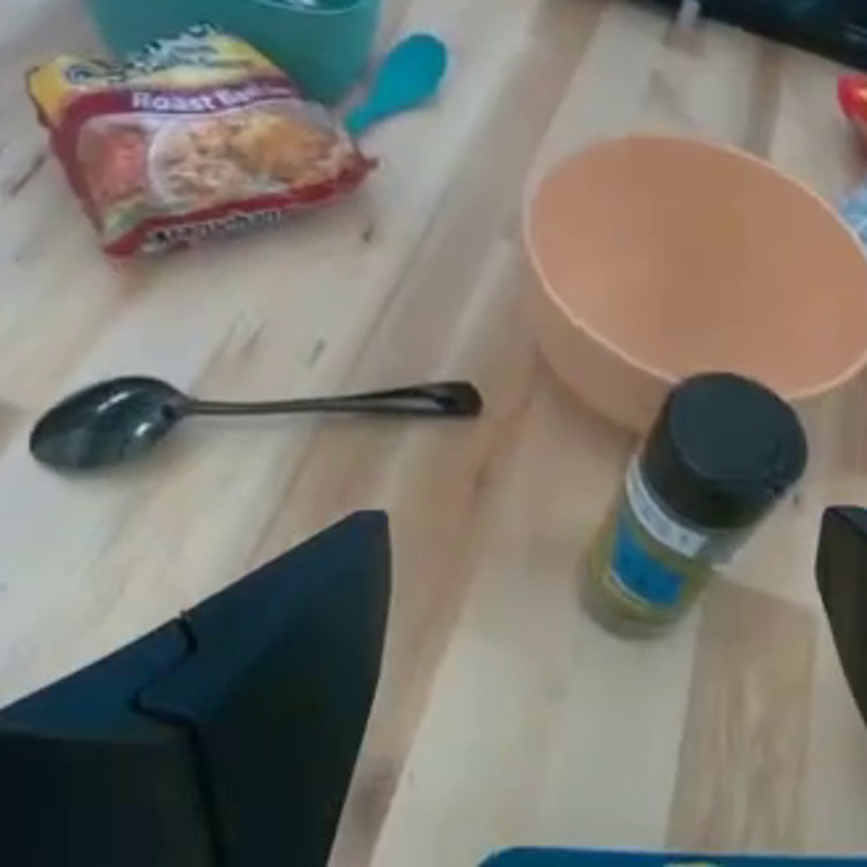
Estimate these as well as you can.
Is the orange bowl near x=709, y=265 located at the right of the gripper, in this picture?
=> yes
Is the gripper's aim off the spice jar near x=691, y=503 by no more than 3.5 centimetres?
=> no
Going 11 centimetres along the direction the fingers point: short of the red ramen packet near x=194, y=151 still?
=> yes
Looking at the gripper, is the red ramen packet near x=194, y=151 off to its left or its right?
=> left
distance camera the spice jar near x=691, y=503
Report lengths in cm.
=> 24.3 centimetres
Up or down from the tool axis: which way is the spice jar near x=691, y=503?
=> down
